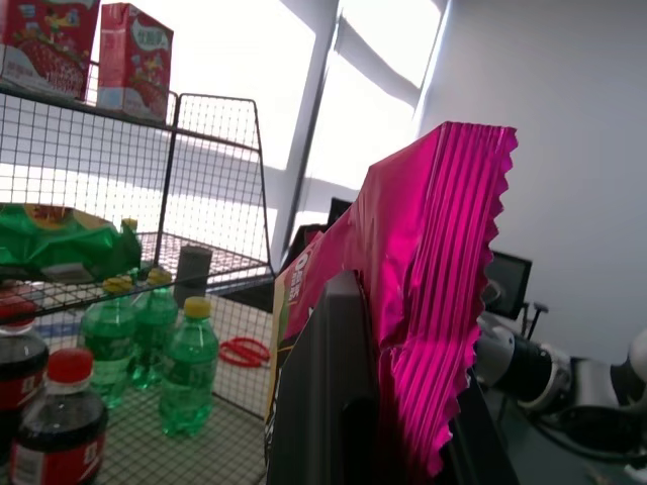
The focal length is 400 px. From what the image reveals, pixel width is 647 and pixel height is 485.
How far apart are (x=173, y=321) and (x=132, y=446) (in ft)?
0.484

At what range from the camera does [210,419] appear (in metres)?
0.492

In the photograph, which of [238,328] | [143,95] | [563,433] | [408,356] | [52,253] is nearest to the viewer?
[408,356]

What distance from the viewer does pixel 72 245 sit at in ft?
0.855

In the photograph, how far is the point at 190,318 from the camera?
0.437 meters

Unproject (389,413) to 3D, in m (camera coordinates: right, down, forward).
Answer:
(0.011, 0.028, 0.066)

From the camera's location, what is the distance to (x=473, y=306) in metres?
0.065

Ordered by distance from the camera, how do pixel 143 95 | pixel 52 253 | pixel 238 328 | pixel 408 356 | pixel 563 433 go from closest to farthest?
pixel 408 356 → pixel 52 253 → pixel 563 433 → pixel 143 95 → pixel 238 328

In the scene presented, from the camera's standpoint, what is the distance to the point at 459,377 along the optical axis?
0.062 meters

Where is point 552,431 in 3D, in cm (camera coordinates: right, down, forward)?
(22.0, 17.8, 37.1)

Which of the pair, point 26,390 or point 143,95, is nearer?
point 26,390

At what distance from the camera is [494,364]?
1.192 feet

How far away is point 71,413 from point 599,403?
0.433 meters

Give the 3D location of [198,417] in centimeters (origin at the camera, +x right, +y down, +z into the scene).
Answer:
(-14.0, 19.9, 45.2)

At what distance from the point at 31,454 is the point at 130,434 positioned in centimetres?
18.0

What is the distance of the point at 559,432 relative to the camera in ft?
1.203

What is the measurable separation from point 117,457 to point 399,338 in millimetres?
451

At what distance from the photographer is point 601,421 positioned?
34.5 centimetres

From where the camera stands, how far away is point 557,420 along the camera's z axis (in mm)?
364

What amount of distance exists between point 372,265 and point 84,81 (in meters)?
0.376

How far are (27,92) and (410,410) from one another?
393 millimetres

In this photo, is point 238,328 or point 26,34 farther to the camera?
point 238,328

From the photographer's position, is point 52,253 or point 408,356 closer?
point 408,356
